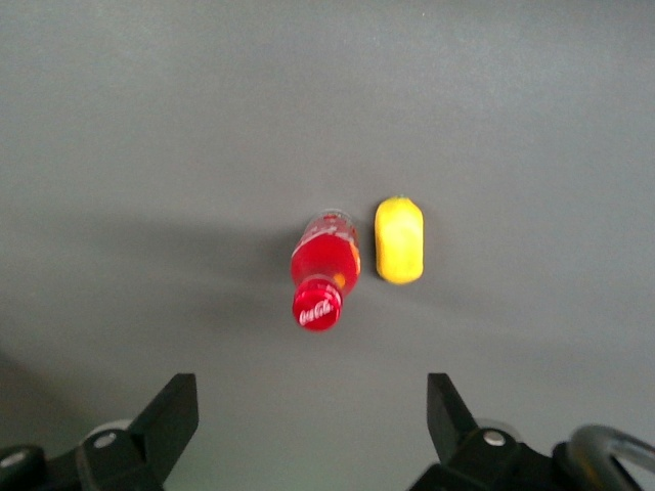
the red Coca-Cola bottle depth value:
26.2 centimetres.
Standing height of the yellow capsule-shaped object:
4.5 centimetres.
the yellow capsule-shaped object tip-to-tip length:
8.1 centimetres.
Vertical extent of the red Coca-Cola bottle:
18.5 centimetres.
